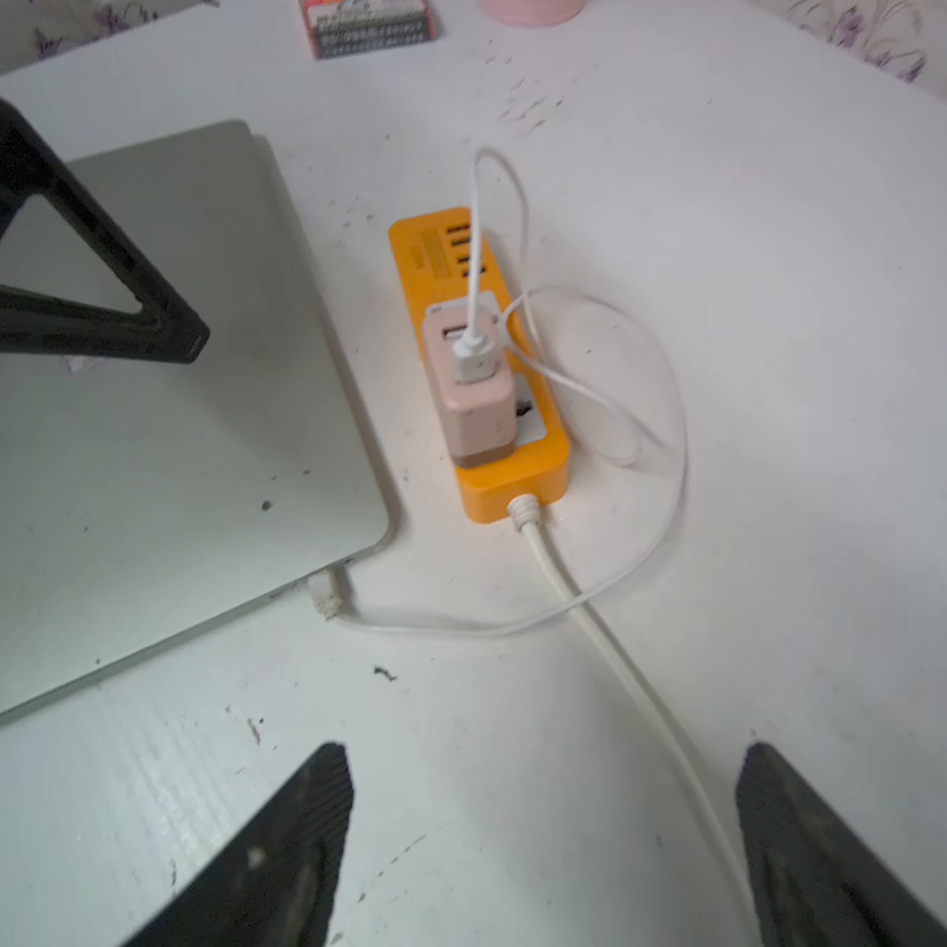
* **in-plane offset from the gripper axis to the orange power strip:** Left 57 mm, then up 65 mm
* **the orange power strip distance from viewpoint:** 288 mm
